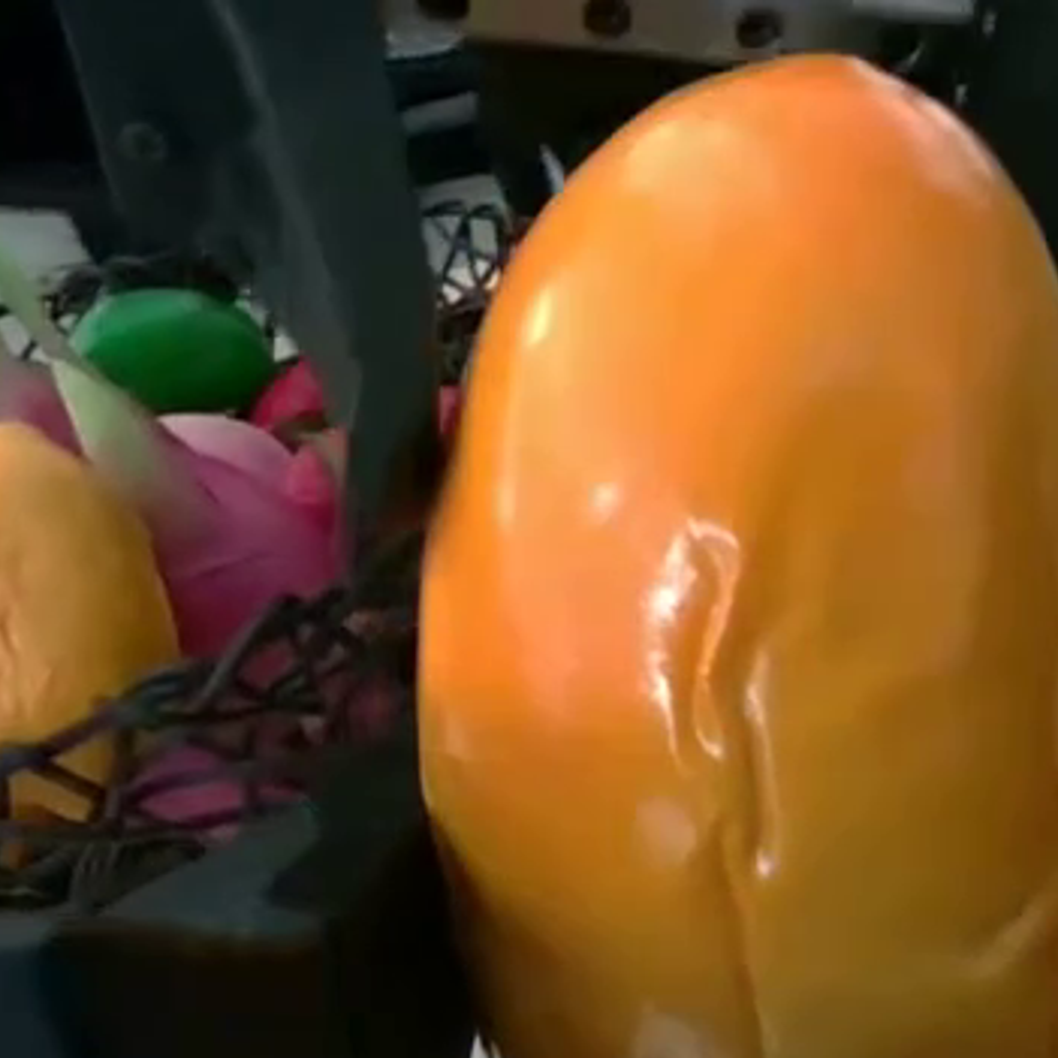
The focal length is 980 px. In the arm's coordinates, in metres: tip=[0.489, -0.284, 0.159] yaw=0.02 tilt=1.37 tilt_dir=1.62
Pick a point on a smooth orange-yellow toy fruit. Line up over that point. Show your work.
Smooth orange-yellow toy fruit: at (791, 752)
Going straight down, the gripper lands at: (759, 722)
Error right in the picture ≈ 0.002 m
Error up in the picture ≈ -0.029 m
Picture right, in the arm's axes = (cos(yaw), sin(yaw)) = (cos(0.02), sin(0.02)) = (1.000, 0.020)
Picture up, in the arm's axes = (-sin(yaw), cos(yaw)) = (-0.020, 1.000)
Move = error right × picture right + error up × picture up = 0.002 × (1.000, 0.020) + (-0.029) × (-0.020, 1.000) = (0.003, -0.029) m
Target = tip + move = (0.489, -0.284) + (0.003, -0.029) = (0.492, -0.313) m
Distance to move = √(0.003² + (-0.029)²) = 0.029 m
Lined up before moving (within 0.02 m)? 0.029 ≥ 0.02, so no
